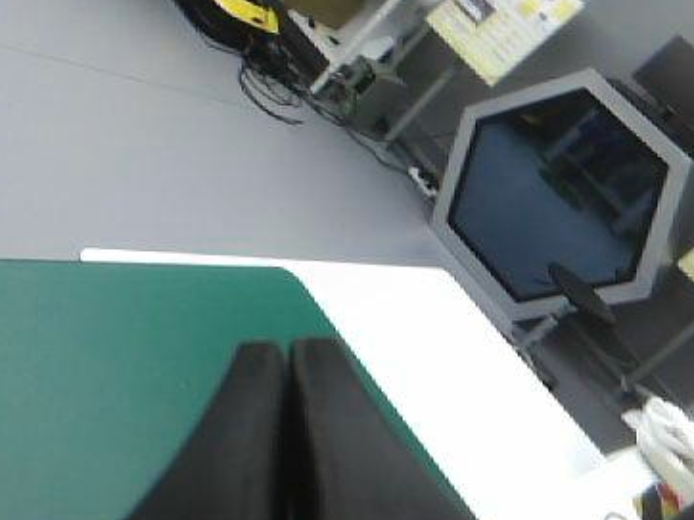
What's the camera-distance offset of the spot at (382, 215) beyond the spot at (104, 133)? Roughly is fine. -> about 1.4 m
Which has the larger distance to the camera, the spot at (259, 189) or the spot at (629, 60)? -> the spot at (629, 60)
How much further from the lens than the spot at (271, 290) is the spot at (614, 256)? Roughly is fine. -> about 3.8 m
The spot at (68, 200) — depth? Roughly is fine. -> about 2.8 m
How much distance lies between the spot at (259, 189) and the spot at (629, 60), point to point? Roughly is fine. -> about 2.4 m
